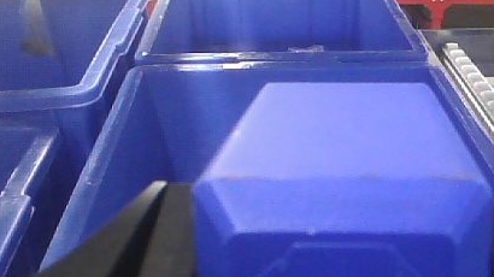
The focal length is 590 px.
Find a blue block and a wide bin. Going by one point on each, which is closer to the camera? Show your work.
Blue block: at (345, 199), depth: about 8.1 cm
Wide bin: at (233, 9), depth: about 106.0 cm
Comparison: 8.1 < 106.0
Answer: blue block
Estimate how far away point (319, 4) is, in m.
1.075
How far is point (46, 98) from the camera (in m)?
0.548
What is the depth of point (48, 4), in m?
0.831
